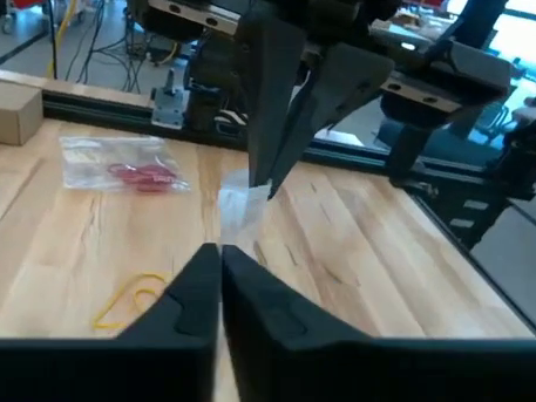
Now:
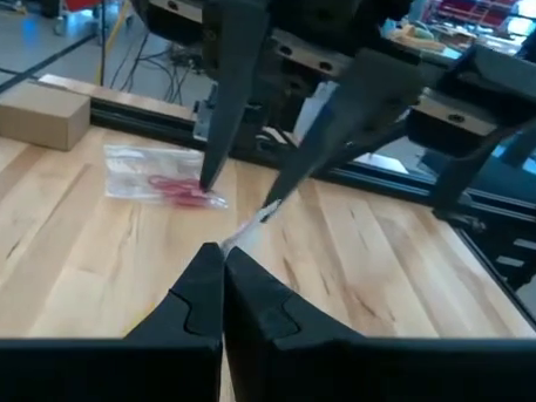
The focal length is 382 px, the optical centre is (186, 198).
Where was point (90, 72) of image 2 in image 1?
[42, 66]
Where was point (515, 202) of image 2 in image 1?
[463, 166]
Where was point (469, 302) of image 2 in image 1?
[428, 262]
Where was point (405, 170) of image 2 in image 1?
[361, 143]
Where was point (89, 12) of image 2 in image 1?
[39, 9]
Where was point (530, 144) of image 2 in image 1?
[474, 115]
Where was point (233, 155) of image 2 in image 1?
[193, 139]
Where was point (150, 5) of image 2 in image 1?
moved
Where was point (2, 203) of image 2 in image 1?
out of view
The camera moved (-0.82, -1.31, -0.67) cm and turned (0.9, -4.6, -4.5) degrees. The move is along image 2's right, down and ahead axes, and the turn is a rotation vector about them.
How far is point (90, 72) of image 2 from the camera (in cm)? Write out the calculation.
In image 1: (42, 66)
Lens distortion: small
Corrected for the turn = (42, 66) rotated by (-0.9, 4.6, 4.5) degrees = (87, 67)
Shift in y = 67 - 72 = -5 px, too small to triangulate
Depth ≈ 312.7 cm
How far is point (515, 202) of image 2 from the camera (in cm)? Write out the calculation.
In image 1: (463, 166)
Lens distortion: too large to triangulate
Depth ≈ 69.8 cm
